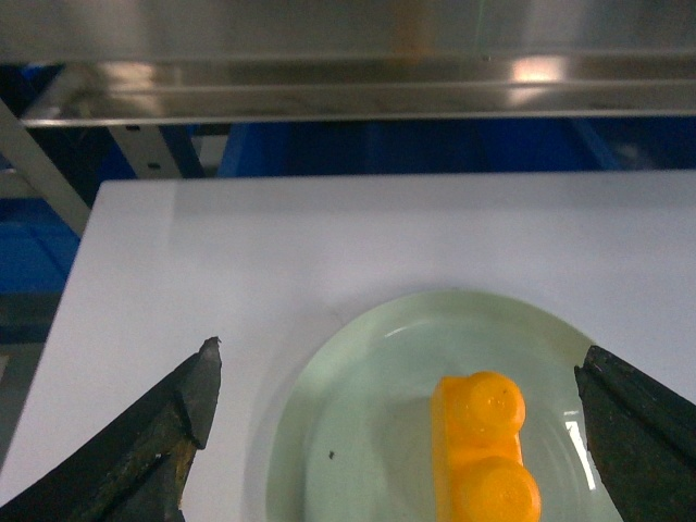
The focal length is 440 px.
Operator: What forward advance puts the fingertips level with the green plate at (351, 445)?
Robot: That'd be 6.4 cm.
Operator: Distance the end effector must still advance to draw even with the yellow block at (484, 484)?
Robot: About 2.1 cm.
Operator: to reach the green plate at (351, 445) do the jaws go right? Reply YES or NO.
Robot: NO
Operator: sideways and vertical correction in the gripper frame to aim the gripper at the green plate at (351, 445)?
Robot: Move the gripper 1.2 cm left and 11.0 cm down.
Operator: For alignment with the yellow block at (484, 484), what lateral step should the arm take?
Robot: I'd say 3.6 cm right.
